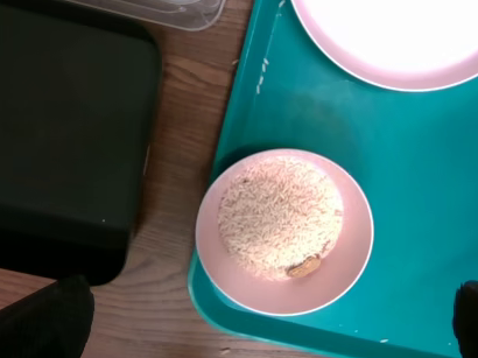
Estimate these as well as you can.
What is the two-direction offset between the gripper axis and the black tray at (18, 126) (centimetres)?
left 19.1 and down 2.7
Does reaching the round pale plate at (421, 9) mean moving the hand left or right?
right
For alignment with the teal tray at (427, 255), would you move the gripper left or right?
right
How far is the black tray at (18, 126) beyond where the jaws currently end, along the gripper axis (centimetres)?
19.2
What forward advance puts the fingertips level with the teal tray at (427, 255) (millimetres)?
176
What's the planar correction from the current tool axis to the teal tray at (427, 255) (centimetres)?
right 12.6 and down 13.5
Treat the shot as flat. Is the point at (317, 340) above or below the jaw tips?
below
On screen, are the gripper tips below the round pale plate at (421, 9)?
yes
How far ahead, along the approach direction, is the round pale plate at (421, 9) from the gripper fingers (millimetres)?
222
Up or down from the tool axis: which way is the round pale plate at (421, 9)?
up
